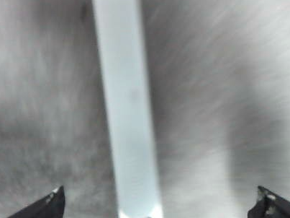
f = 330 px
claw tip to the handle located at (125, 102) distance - 5 centimetres
